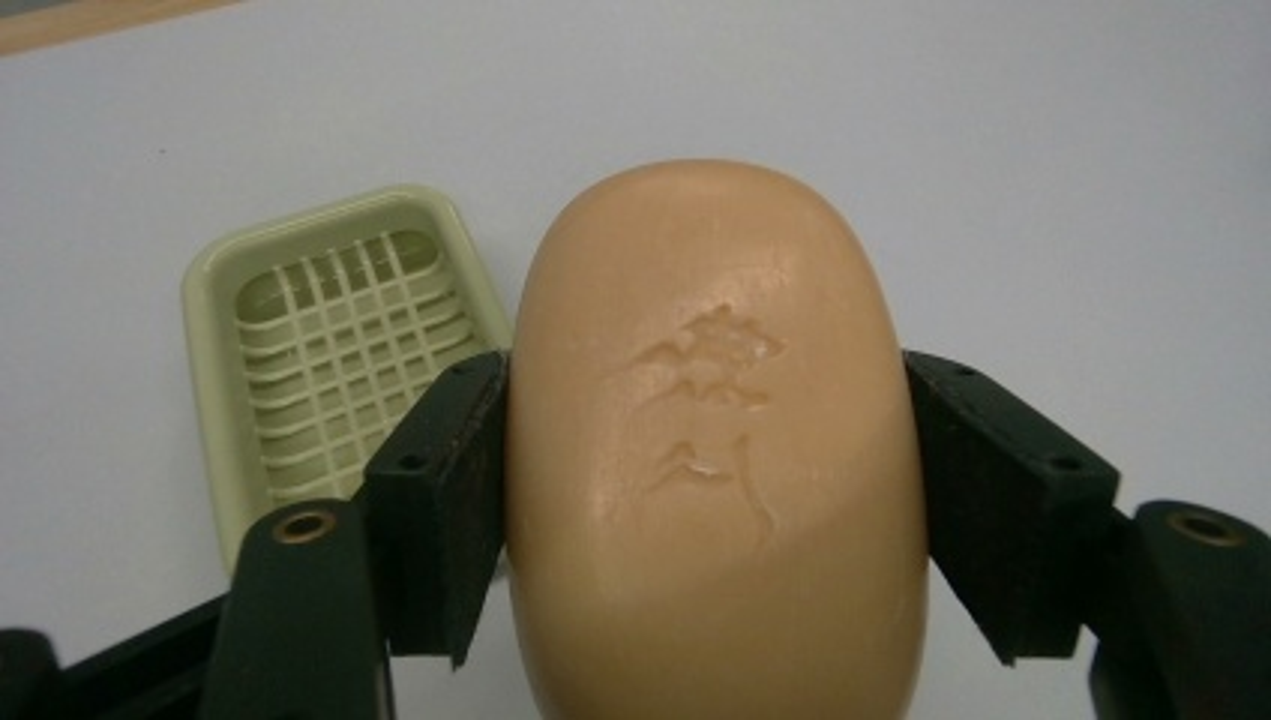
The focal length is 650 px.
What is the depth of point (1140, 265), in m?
0.248
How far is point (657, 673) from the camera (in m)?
0.071
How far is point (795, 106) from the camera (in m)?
0.285
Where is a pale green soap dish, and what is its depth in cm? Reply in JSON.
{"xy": [343, 298], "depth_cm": 21.0}
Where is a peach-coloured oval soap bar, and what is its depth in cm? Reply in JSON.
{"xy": [717, 541], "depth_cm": 7.2}
